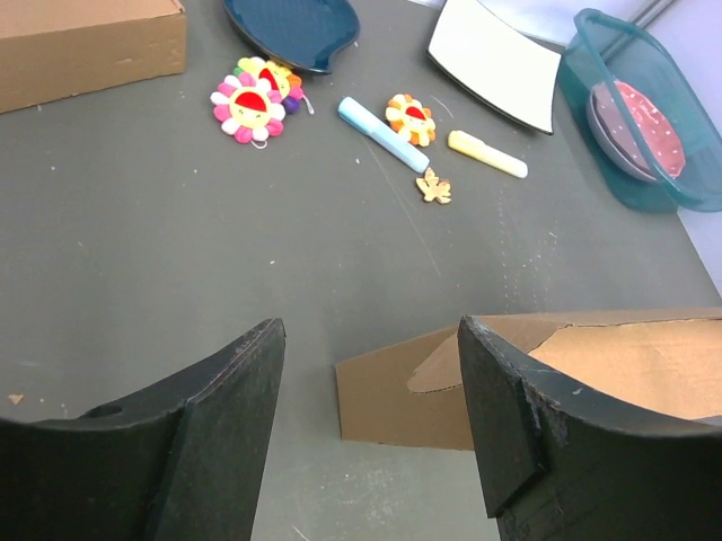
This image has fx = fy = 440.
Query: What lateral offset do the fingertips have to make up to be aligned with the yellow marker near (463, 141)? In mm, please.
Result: 113 mm right
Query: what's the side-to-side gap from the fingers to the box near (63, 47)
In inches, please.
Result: 9 in left
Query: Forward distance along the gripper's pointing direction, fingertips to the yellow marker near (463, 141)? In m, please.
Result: 0.39 m
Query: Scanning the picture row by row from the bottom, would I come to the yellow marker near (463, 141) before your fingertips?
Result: no
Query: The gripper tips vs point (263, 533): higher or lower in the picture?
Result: higher
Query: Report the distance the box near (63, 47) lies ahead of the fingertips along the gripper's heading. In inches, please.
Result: 10 in
